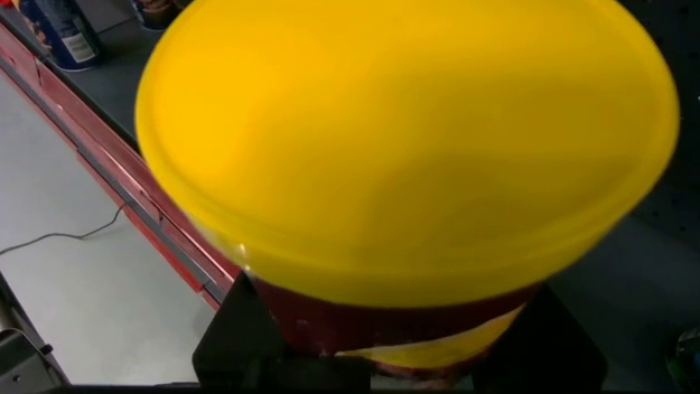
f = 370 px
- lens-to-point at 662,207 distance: 0.35 meters
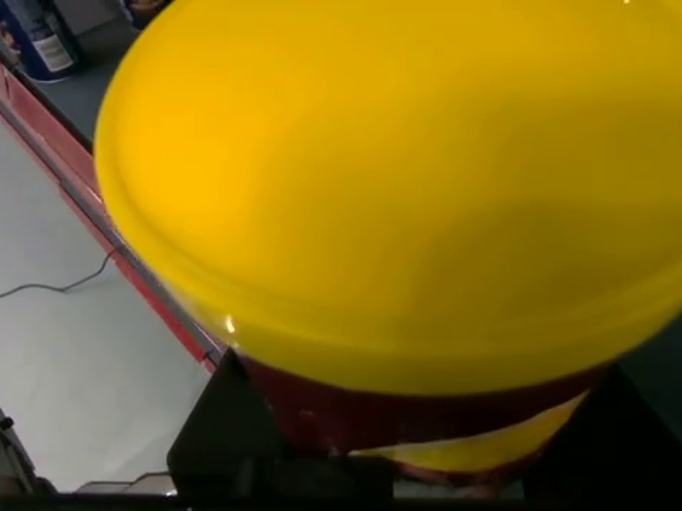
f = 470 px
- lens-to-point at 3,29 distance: 0.48 meters
